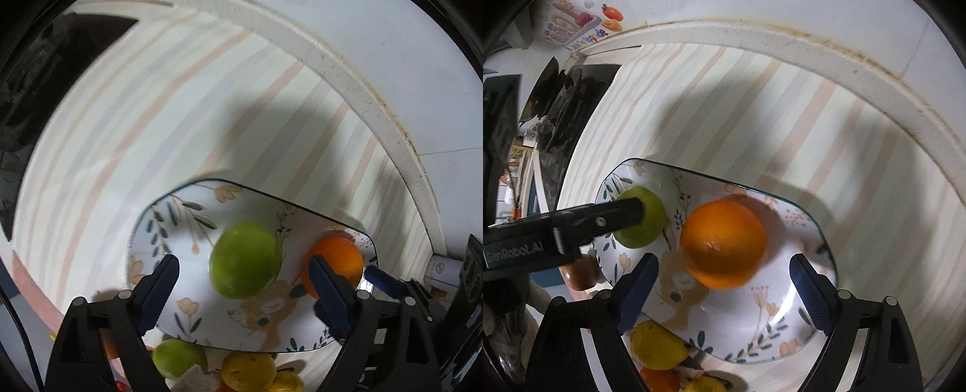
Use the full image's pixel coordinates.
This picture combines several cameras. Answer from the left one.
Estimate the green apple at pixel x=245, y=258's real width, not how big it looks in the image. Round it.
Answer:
Somewhere near 2 in.
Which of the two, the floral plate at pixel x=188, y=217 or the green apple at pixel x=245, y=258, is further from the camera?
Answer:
Probably the floral plate.
